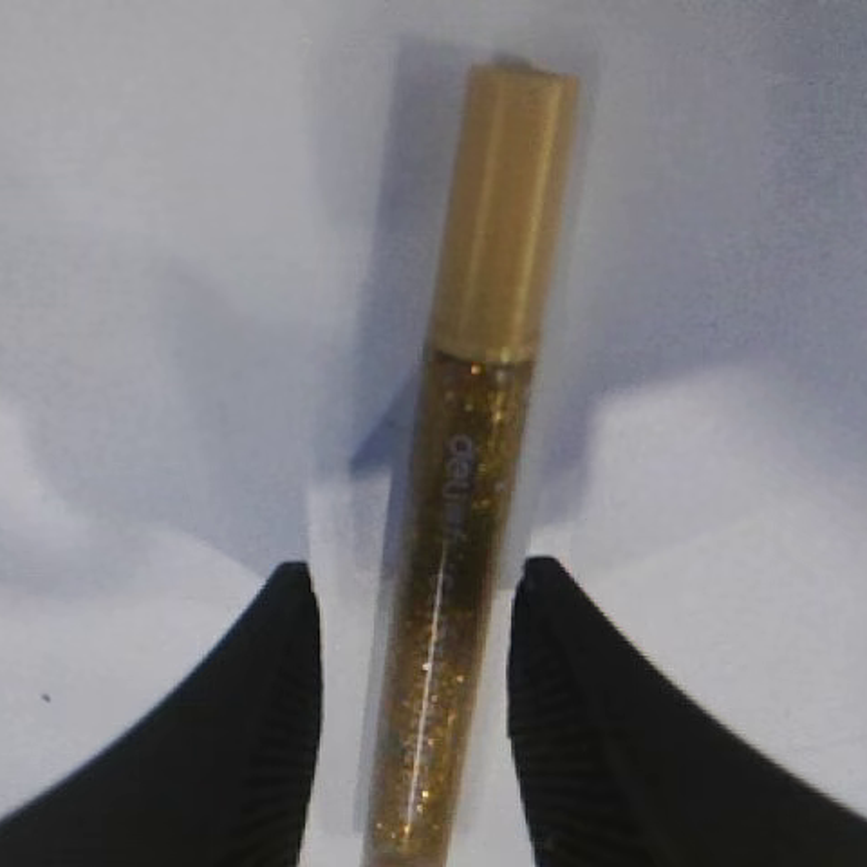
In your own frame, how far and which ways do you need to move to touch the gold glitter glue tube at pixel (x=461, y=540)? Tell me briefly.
Shift 0.7 centimeters right, 0.6 centimeters up and 0.2 centimeters forward.
